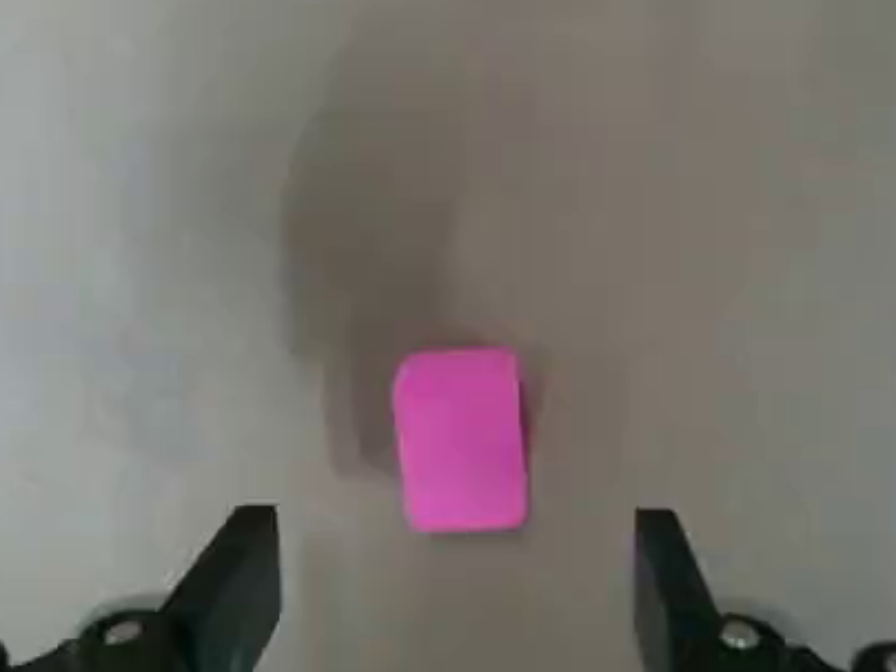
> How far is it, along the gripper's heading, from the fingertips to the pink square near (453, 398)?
0.8 cm
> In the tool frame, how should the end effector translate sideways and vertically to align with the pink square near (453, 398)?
left: 0.1 cm, up: 2.4 cm
